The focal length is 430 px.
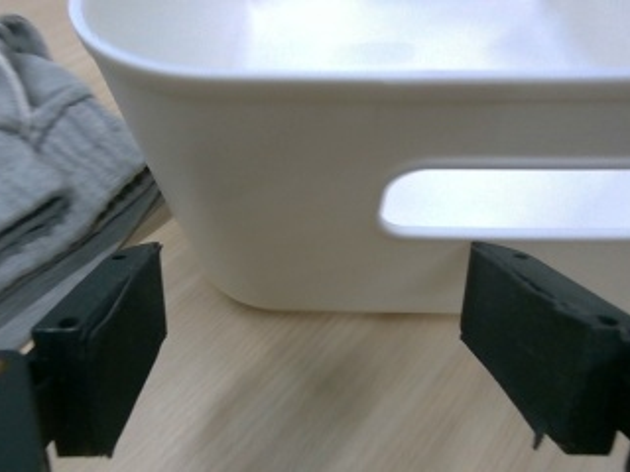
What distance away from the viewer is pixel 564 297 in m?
0.074

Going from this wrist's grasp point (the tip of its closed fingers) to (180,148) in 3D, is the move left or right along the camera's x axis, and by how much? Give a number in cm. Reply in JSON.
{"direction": "left", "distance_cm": 2.5}

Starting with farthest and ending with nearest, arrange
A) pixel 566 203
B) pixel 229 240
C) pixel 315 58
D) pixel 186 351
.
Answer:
pixel 315 58
pixel 566 203
pixel 186 351
pixel 229 240

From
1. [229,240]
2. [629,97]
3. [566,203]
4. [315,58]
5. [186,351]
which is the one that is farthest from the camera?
[315,58]

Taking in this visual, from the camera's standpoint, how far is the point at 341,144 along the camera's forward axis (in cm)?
7.5

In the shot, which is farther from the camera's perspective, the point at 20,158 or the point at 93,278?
the point at 20,158

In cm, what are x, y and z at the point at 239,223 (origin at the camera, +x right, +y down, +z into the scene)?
(-1.7, -0.3, 9.2)

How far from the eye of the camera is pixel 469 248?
0.325ft

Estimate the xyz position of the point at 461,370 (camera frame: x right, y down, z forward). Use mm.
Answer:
(46, 42, 138)

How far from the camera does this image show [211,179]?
8.2 centimetres

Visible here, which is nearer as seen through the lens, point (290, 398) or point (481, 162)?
point (481, 162)

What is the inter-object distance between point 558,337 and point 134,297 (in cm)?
7.4

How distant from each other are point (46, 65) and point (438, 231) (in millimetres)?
188

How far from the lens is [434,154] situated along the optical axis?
0.077 meters

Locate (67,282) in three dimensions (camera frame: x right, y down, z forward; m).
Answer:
(-0.088, 0.016, 0.145)

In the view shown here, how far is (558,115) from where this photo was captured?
0.071 m

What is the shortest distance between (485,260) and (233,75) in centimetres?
6.0

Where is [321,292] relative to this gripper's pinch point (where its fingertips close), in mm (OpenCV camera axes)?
(1, 10, 20)

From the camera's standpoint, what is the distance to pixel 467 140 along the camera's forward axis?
7.5 centimetres

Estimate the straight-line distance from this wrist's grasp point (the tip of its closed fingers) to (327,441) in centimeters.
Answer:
5.3

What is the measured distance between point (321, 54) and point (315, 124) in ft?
0.612

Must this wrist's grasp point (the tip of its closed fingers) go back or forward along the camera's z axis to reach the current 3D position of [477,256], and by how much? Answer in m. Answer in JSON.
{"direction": "back", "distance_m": 0.023}

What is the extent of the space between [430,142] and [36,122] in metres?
0.154

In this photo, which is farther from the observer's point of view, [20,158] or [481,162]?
[20,158]

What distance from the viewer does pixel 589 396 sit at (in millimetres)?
69

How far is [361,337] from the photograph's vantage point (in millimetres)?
143

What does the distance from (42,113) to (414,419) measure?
0.172m
